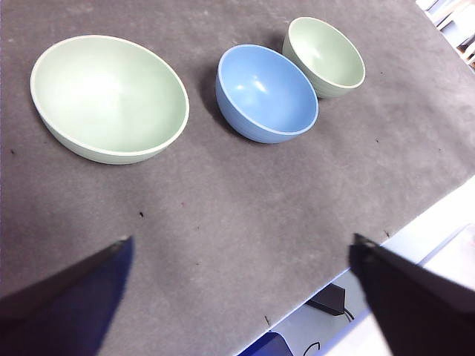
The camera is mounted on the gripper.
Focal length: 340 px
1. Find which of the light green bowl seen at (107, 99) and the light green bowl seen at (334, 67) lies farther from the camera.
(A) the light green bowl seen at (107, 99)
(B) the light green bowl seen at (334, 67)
B
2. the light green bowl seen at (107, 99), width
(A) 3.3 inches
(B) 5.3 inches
B
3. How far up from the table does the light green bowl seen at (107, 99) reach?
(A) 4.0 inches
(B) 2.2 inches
B
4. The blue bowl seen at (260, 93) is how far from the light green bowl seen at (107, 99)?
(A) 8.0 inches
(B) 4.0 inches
A
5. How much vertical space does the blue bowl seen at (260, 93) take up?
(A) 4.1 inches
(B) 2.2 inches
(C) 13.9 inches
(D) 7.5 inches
B
